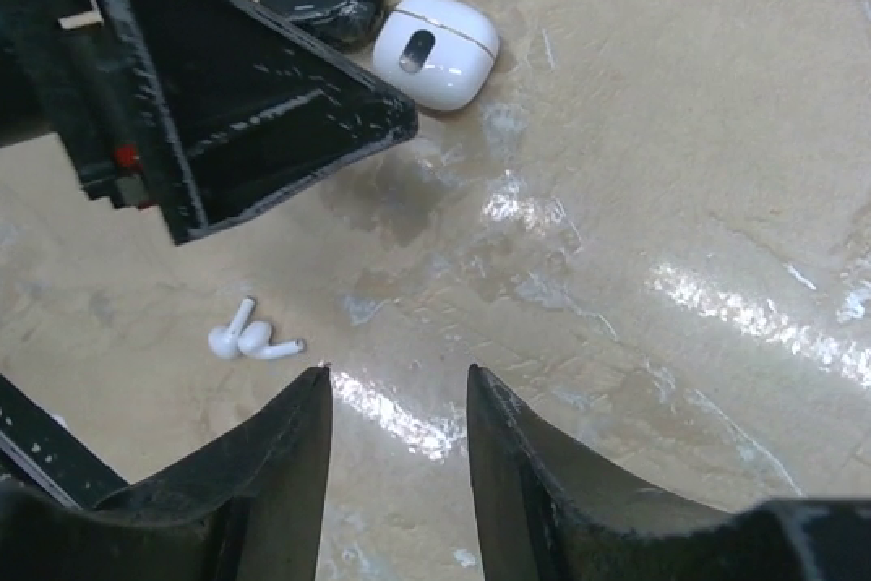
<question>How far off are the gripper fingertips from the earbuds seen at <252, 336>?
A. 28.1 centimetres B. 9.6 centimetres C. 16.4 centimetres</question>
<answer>C</answer>
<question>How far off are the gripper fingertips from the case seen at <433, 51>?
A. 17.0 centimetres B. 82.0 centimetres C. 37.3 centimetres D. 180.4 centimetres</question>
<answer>A</answer>
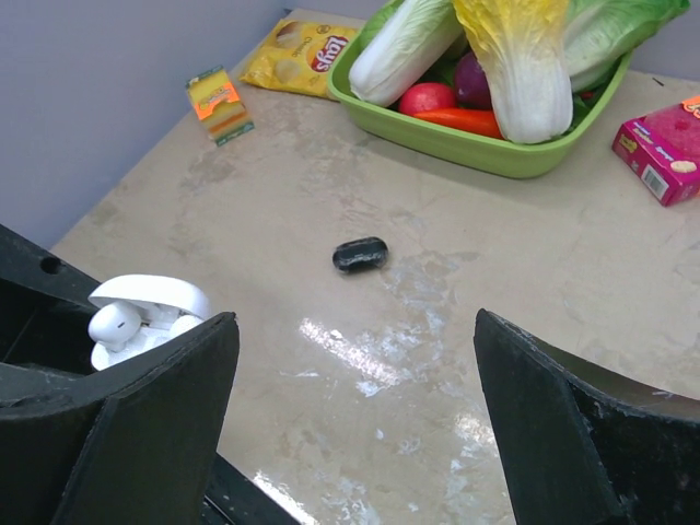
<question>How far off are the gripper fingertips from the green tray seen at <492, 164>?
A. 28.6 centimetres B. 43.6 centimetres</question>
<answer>B</answer>
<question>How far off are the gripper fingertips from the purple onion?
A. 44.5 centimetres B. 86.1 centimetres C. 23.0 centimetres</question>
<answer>A</answer>
